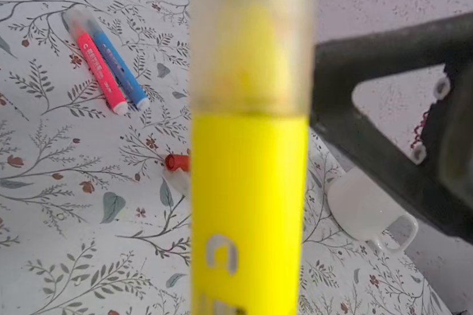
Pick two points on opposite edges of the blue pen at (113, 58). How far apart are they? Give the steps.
True size: about 12.2 cm
Edges: (88, 18), (145, 109)
Apparent size = sqrt((145 - 88)^2 + (109 - 18)^2) = 107 px
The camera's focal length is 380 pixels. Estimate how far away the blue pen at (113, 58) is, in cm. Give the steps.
Distance from the camera = focal length * true size / apparent size = 380 * 12.2 / 107 = 43.3 cm
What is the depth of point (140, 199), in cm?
35.4
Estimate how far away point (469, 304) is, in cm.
65.4
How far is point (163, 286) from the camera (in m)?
0.318
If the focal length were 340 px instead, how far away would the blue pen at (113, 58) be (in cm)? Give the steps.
Distance from the camera = focal length * true size / apparent size = 340 * 12.2 / 107 = 38.8 cm
